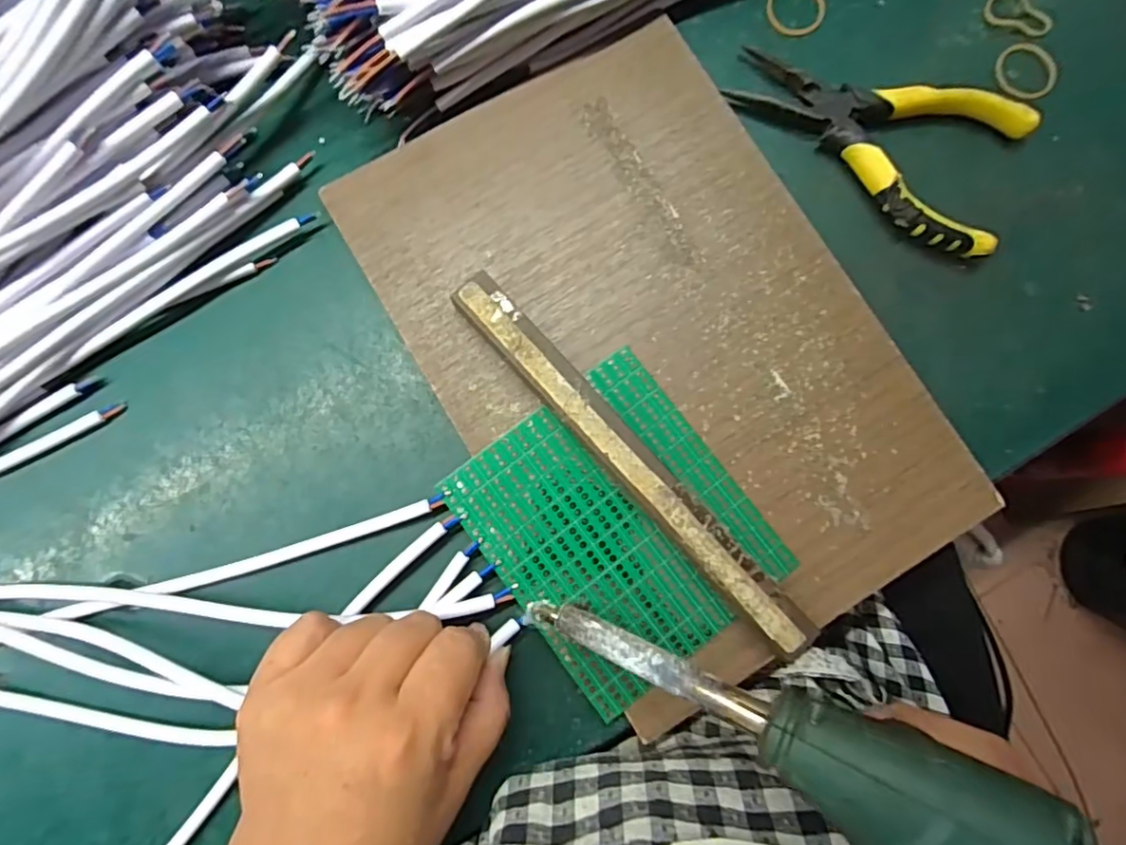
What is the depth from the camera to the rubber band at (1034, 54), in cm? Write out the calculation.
Edges: (994, 71), (1058, 71)
Actual size across the line of sight ≈ 3.4 cm
Size in the image = 1058 − 994 = 64 px
Focal length ≈ 590 px
Depth = focal length × actual size ÷ size in the image = 590 × 3.4 ÷ 64 = 31.3 cm
